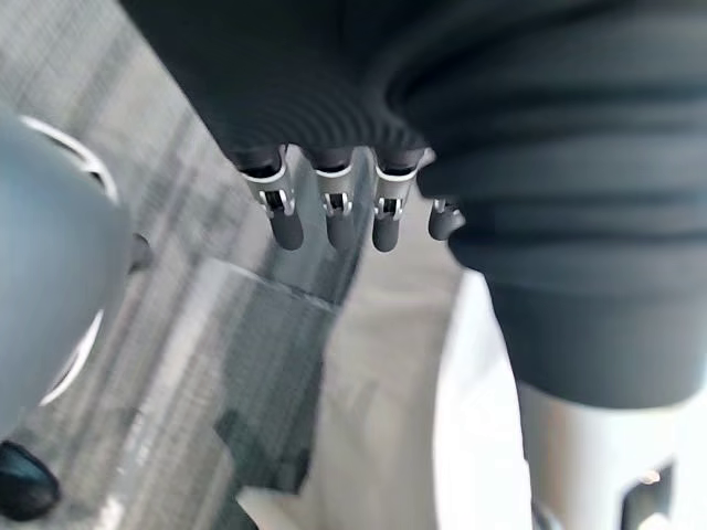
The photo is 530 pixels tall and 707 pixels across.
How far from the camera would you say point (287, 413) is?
52.5cm

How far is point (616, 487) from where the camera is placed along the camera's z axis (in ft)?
0.20

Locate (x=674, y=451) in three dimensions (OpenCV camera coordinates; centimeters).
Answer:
(5.7, 3.2, 6.1)

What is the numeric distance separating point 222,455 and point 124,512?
138 mm

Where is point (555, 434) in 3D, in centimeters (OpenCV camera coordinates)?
(3.7, 3.1, 6.5)

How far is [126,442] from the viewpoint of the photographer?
459mm

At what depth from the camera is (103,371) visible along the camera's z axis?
45.2 centimetres

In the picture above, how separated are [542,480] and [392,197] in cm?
11.1

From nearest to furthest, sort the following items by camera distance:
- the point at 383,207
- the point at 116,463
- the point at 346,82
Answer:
the point at 346,82 → the point at 383,207 → the point at 116,463

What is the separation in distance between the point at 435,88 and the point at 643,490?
0.274 ft

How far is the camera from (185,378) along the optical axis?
0.48m

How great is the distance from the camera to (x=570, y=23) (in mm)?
40

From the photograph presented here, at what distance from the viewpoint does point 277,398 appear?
522 millimetres

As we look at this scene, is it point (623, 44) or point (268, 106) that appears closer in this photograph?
point (623, 44)

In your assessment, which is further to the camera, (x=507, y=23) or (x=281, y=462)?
(x=281, y=462)

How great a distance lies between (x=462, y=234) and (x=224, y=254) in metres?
0.50

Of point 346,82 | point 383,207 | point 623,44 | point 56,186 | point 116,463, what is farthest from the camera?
point 116,463

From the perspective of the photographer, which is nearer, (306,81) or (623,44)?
(623,44)

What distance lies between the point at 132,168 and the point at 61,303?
0.34 metres

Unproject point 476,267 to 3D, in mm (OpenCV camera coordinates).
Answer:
(21, -1, 62)

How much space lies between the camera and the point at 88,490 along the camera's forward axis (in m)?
0.45

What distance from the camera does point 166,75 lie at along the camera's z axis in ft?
1.62

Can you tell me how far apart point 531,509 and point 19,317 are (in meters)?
0.25
